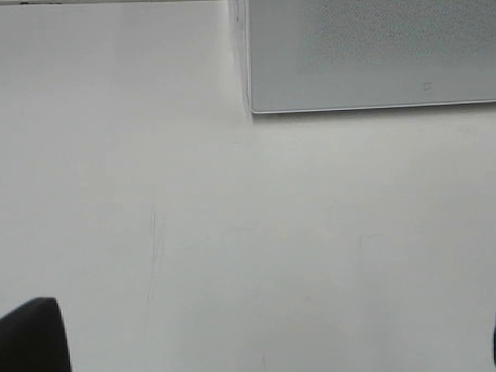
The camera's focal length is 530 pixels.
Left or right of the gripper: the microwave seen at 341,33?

right

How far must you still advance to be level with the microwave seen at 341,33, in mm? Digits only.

377

